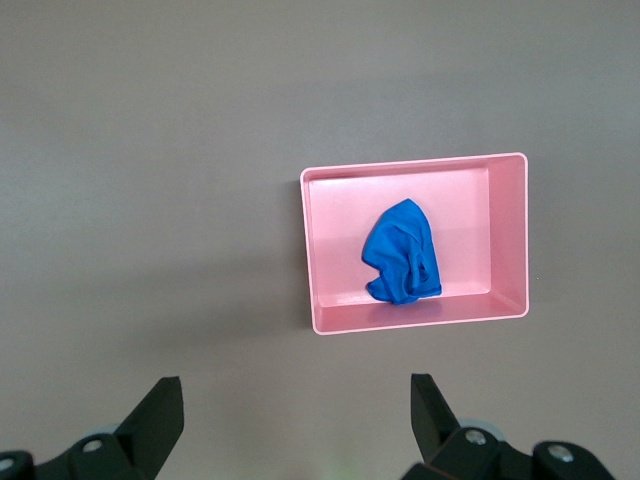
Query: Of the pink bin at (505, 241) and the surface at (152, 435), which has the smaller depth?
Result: The surface at (152, 435).
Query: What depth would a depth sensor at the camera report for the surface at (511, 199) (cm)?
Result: 58.5 centimeters.
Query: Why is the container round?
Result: It isn't round; the container is rectangular.
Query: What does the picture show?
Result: It shows a cloth in an open container on a grey surface, seen from above with black gripper parts at the bottom.
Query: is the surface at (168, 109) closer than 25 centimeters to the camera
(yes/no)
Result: No.
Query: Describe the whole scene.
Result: A rectangular container with a crumpled cloth inside sits on a plain grey surface. Two dark gripper fingers reach in from the bottom edge of the view. The rest of the surface looks empty, with soft shadows and reflections.
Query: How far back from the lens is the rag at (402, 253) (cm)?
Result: 62.3 centimeters.
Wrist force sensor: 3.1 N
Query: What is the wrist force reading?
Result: 3.1 N
